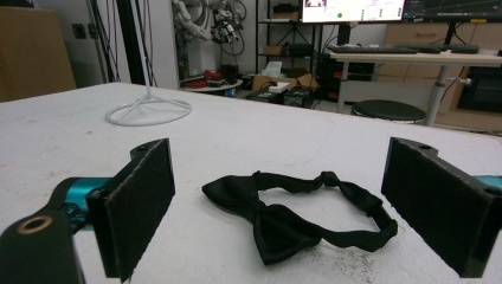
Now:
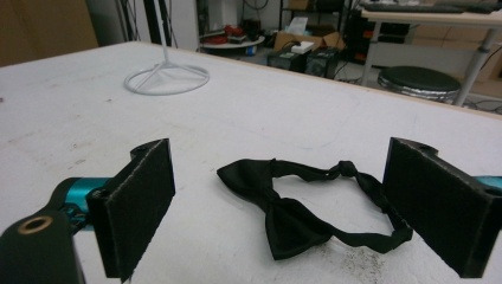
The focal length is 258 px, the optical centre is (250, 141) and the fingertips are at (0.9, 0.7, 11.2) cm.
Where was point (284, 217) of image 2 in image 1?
[271, 223]
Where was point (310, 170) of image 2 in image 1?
[294, 181]
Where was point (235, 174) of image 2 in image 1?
[220, 189]
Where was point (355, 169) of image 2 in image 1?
[338, 179]
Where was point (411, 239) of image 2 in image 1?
[396, 235]
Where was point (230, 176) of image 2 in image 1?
[215, 191]
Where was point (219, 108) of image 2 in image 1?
[202, 134]
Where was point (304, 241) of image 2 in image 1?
[294, 244]
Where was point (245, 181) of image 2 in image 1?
[231, 194]
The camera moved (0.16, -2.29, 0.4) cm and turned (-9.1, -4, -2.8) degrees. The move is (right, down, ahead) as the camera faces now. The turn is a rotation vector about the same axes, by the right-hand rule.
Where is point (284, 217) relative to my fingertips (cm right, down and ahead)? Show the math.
Match in image 1: (271, 223)
Lens distortion: small
Without the rotation = (271, 223) rotated by (9.1, 4, 2.8) degrees = (285, 181)
Parallax in y = 181 - 217 = -36 px
Pixels from centre = 181 - 141 = 40 px
Depth = (focal length * move down - pixels from centre * move ahead) / parallax = (258 * (-2.29) - 40 * 0.4) / (-36) = (-590.82 - 16) / (-36) = -606.82 / (-36) = 16.9 cm
Right of the camera = (x - centre x) * depth / focal length = (284 - 250) * 16.9 / 258 = 2.2 cm
Down from the camera = (y - centre y) * depth / focal length = (217 - 141) * 16.9 / 258 = 5.0 cm
From the fingertips = (right, down, depth) - fingertips = (2.2, 5.0, 16.9) - (0.9, 0.7, 11.2) = (1.3, 4.3, 5.7) cm
If I closed now, would that point be between the fingertips? no
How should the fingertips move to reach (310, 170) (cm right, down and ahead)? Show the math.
Match in image 1: (294, 181)
Lens distortion: small
Without the rotation = (294, 181) rotated by (9.1, 4, 2.8) degrees = (311, 143)
Parallax in y = 143 - 170 = -27 px
Pixels from centre = 143 - 141 = 2 px
Depth = (focal length * move down - pixels from centre * move ahead) / parallax = (258 * (-2.29) - 2 * 0.4) / (-27) = (-590.82 - 0.8) / (-27) = -591.62 / (-27) = 21.9 cm
Right of the camera = (x - centre x) * depth / focal length = (310 - 250) * 21.9 / 258 = 5.1 cm
Down from the camera = (y - centre y) * depth / focal length = (170 - 141) * 21.9 / 258 = 2.5 cm
From the fingertips = (right, down, depth) - fingertips = (5.1, 2.5, 21.9) - (0.9, 0.7, 11.2) = (4.2, 1.8, 10.7) cm
If I closed now, would that point be between the fingertips? no
